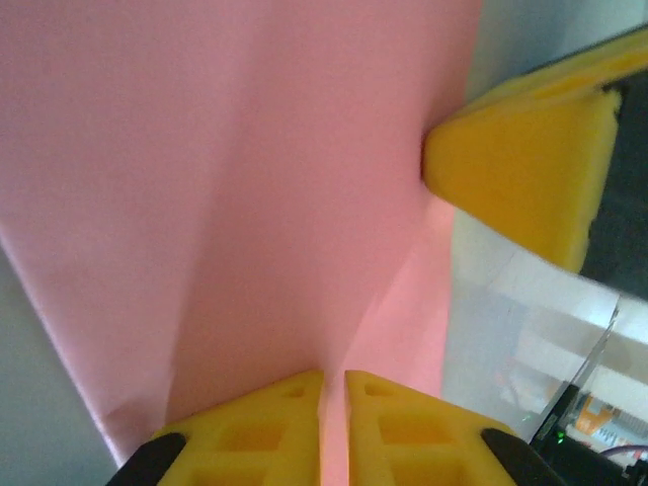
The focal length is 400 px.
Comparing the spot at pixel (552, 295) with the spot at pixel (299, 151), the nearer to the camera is the spot at pixel (299, 151).
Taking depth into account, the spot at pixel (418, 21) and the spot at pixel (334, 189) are 3.8cm apart.
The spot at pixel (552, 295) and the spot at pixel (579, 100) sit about 20.5cm from each other.
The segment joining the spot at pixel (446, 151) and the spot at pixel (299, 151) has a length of 4.0cm.
